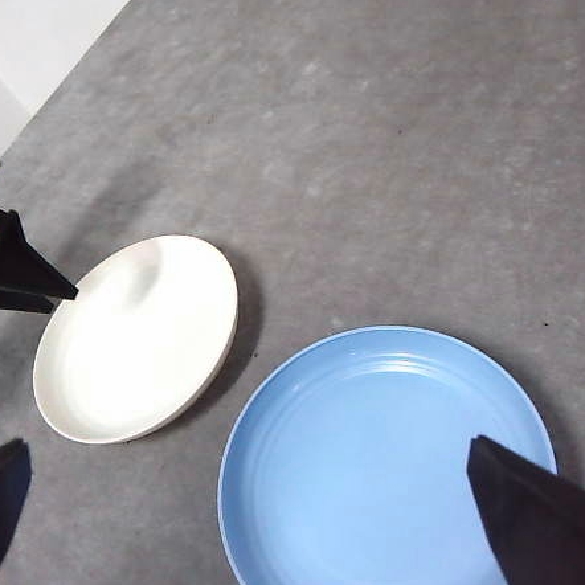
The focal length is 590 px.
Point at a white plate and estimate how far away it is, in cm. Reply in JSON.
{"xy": [130, 351], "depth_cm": 51.9}
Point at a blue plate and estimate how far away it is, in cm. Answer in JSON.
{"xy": [351, 527], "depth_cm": 35.9}
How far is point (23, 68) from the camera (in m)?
1.356
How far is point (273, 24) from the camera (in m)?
0.719
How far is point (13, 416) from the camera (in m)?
0.548
